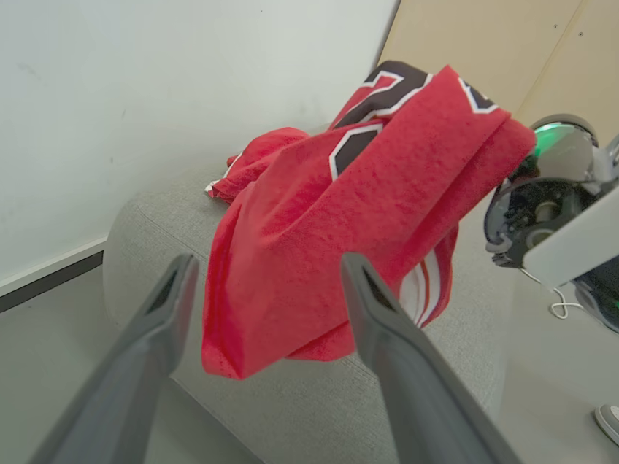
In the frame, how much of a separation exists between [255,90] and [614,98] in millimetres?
1186

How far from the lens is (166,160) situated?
2.671 feet

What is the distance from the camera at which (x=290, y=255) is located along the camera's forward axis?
0.197 m

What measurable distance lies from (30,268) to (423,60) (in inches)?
57.22

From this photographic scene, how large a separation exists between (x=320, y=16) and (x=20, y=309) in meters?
1.104

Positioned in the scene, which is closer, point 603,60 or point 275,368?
point 275,368

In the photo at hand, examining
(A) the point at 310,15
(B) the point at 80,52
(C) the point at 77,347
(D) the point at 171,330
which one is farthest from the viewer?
(A) the point at 310,15

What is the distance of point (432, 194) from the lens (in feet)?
0.594

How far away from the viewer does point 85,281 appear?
0.739 meters

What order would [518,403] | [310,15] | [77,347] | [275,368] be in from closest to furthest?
[275,368] → [77,347] → [518,403] → [310,15]

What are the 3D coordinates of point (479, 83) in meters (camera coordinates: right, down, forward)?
(0.618, -0.545, 1.384)

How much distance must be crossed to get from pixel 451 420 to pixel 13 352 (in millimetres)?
774

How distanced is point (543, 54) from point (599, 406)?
3.575 ft

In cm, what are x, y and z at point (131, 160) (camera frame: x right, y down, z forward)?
(-38.2, -15.6, 72.1)

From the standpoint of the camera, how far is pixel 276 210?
21.1cm

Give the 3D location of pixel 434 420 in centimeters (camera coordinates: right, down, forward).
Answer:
(2.2, 3.3, 6.5)

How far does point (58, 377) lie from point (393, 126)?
684mm

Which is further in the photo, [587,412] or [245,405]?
[587,412]

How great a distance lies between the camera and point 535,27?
1258mm

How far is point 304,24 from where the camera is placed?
1.025m

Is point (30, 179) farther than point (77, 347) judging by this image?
No

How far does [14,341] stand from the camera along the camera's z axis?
1.904 ft

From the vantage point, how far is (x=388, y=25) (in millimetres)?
1468
